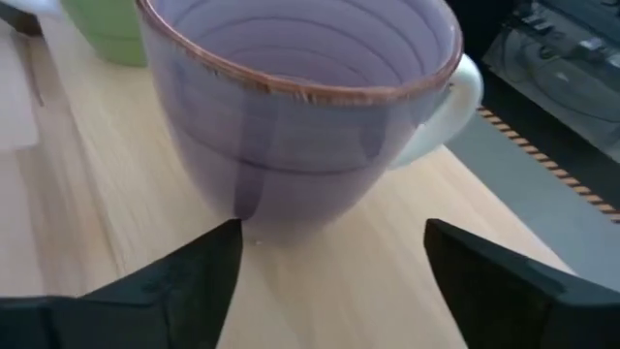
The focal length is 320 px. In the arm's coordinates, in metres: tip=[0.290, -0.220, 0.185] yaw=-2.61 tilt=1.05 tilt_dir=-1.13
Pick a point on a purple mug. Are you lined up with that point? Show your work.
Purple mug: at (311, 120)
Going straight down, the gripper lands at: (338, 230)
Gap right in the image ≈ -0.018 m
Gap up in the image ≈ -0.003 m
Image right, in the arm's axes = (cos(yaw), sin(yaw)) = (cos(-2.61), sin(-2.61)) = (-0.862, -0.507)
Image up, in the arm's axes = (-sin(yaw), cos(yaw)) = (0.507, -0.862)
Move = gap right × image right + gap up × image up = -0.018 × (-0.862, -0.507) + (-0.003) × (0.507, -0.862) = (0.014, 0.012) m
Goal = tip + move = (0.290, -0.220) + (0.014, 0.012) = (0.304, -0.208) m
Length of the move = √(0.014² + 0.012²) = 0.018 m
Lined up (within 0.02 m)? 0.018 < 0.02, so yes
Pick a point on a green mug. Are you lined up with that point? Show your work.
Green mug: at (104, 18)
Going straight down, the gripper lands at: (338, 230)
Gap right in the image ≈ -0.127 m
Gap up in the image ≈ 0.123 m
Image right, in the arm's axes = (cos(yaw), sin(yaw)) = (cos(-2.61), sin(-2.61)) = (-0.862, -0.507)
Image up, in the arm's axes = (-sin(yaw), cos(yaw)) = (0.507, -0.862)
Move = gap right × image right + gap up × image up = -0.127 × (-0.862, -0.507) + 0.123 × (0.507, -0.862) = (0.172, -0.042) m
Goal = tip + move = (0.290, -0.220) + (0.172, -0.042) = (0.462, -0.262) m
Length of the move = √(0.172² + (-0.042)²) = 0.177 m
Lined up (within 0.02 m)? 0.177 ≥ 0.02, so no
